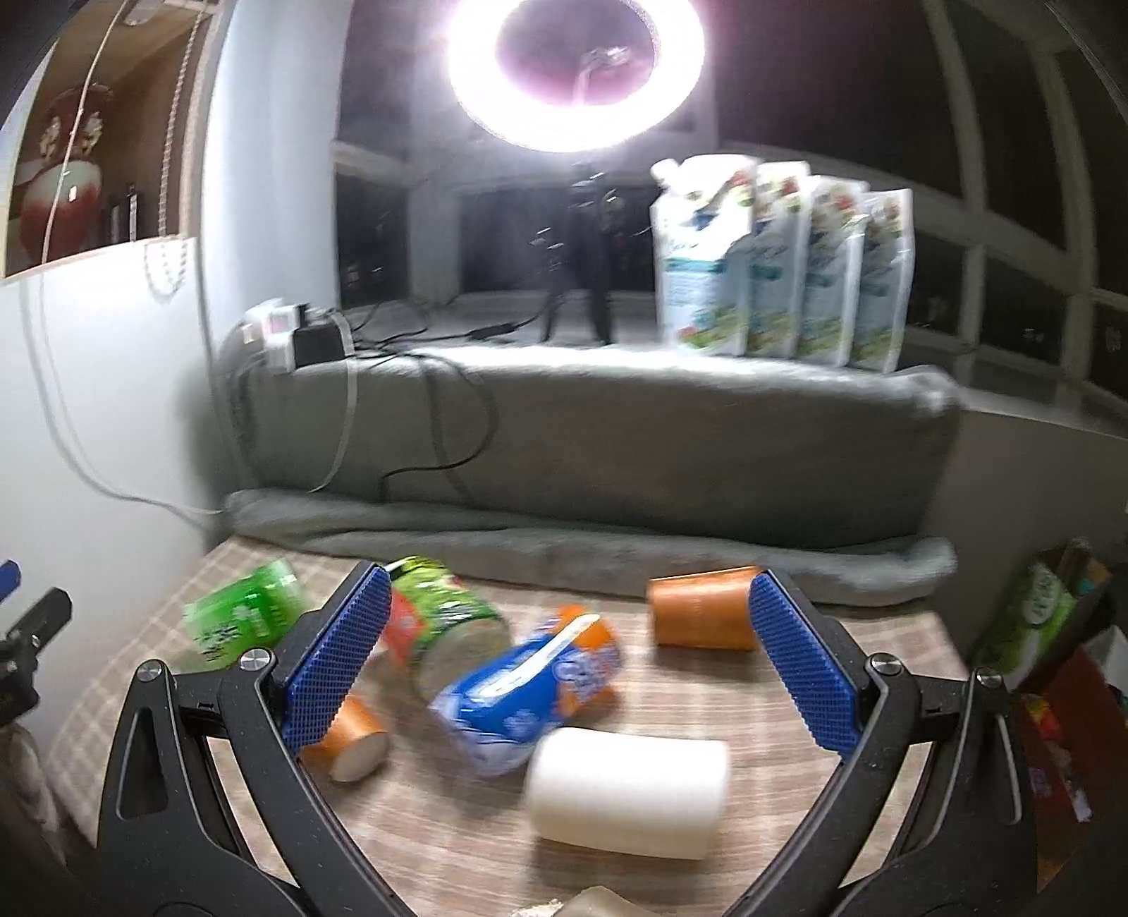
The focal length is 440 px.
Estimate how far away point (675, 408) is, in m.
0.355
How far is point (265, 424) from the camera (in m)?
0.448
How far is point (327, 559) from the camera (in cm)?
41.7
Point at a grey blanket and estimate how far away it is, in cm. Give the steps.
Position in the image: (519, 549)
Edge pixels: (587, 591), (591, 524)
Span in pixels = √((591 - 587)² + (591 - 524)²) = 67 px
Actual span ≈ 6.2 cm
Depth = focal length × actual span / span in pixels = 440 × 6.2 / 67 = 40.7 cm
